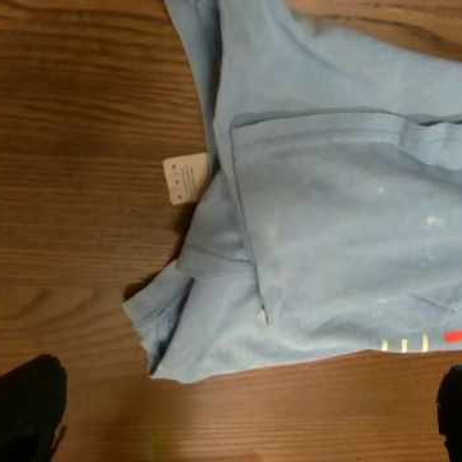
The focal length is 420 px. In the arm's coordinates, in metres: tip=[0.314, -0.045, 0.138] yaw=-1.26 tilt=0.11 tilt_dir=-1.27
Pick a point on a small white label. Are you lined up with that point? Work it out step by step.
Small white label: at (186, 167)
Spot straight below the gripper: (225, 187)
Error right in the image ≈ -0.020 m
Error up in the image ≈ 0.004 m
Image right, in the arm's axes = (cos(yaw), sin(yaw)) = (cos(-1.26), sin(-1.26)) = (0.306, -0.952)
Image up, in the arm's axes = (-sin(yaw), cos(yaw)) = (0.952, 0.306)
Move = error right · image right + error up · image up = -0.020 · (0.306, -0.952) + 0.004 · (0.952, 0.306) = (-0.002, 0.020) m
Goal = tip + move = (0.314, -0.045) + (-0.002, 0.020) = (0.312, -0.025) m
Length of the move = √((-0.002)² + 0.020²) = 0.02010 m
Lined up (within 0.02 m)? 0.02010 ≥ 0.02, so no
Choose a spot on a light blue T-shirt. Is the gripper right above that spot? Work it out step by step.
Light blue T-shirt: at (386, 232)
Spot straight below the gripper: (225, 187)
Error right in the image ≈ 0.088 m
Error up in the image ≈ -0.029 m
Image right, in the arm's axes = (cos(yaw), sin(yaw)) = (cos(-1.26), sin(-1.26)) = (0.306, -0.952)
Image up, in the arm's axes = (-sin(yaw), cos(yaw)) = (0.952, 0.306)
Move = error right · image right + error up · image up = 0.088 · (0.306, -0.952) + (-0.029) · (0.952, 0.306) = (-0.001, -0.093) m
Goal = tip + move = (0.314, -0.045) + (-0.001, -0.093) = (0.313, -0.138) m
Length of the move = √((-0.001)² + (-0.093)²) = 0.093 m
Lined up (within 0.02 m)? 0.093 ≥ 0.02, so no
